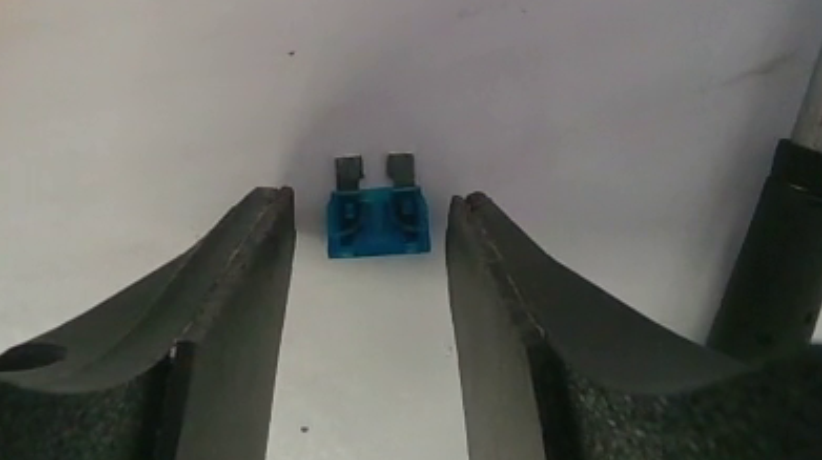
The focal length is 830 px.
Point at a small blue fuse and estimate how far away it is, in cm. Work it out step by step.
Location: (371, 219)
Edges: (329, 205), (425, 205)
Apparent size = 425 − 329 = 96 px
Real size ≈ 1.8 cm
Depth = focal length × real size ÷ apparent size = 830 × 1.8 ÷ 96 = 15.6 cm
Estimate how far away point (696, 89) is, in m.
0.154
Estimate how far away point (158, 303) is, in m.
0.090
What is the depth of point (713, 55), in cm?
15.3
